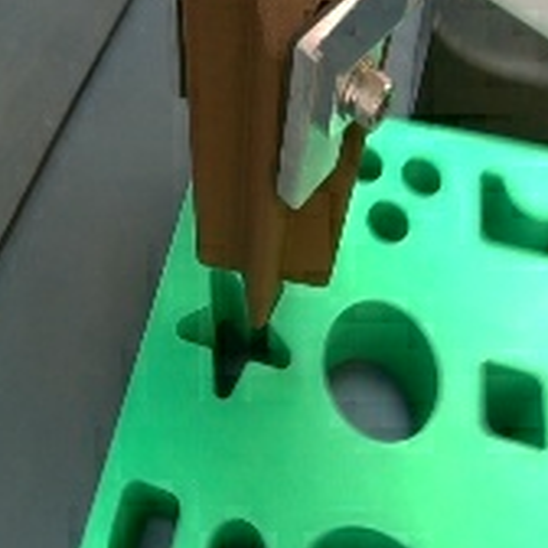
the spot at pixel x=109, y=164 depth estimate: 0.354 m.
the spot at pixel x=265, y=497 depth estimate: 0.219 m.
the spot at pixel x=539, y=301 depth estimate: 0.260 m.
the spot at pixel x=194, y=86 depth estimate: 0.136 m.
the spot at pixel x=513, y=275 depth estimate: 0.266 m.
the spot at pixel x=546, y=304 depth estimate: 0.260 m.
